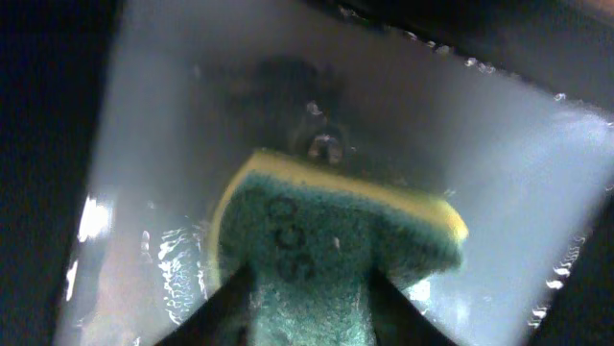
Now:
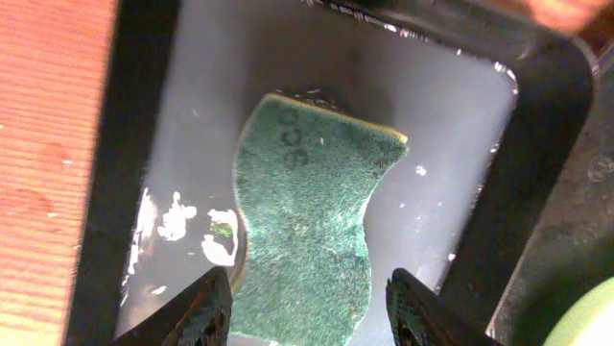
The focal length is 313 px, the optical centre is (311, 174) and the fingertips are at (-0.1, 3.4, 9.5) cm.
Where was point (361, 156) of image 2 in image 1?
[393, 259]
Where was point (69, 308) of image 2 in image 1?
out of view
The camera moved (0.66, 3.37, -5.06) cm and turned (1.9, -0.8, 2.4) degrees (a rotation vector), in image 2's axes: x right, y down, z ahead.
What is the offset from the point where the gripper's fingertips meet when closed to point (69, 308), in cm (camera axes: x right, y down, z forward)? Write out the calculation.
Match in image 1: out of view, so can't triangulate
Depth ~ 14.0 cm
Right of the camera ~ -11.0 cm
Down from the camera ~ 6.1 cm
From the fingertips = (right, down, depth) - fingertips = (-11.0, 6.1, 14.0) - (-0.1, 3.4, 9.5) = (-10.9, 2.7, 4.5) cm
Between the fingers? no
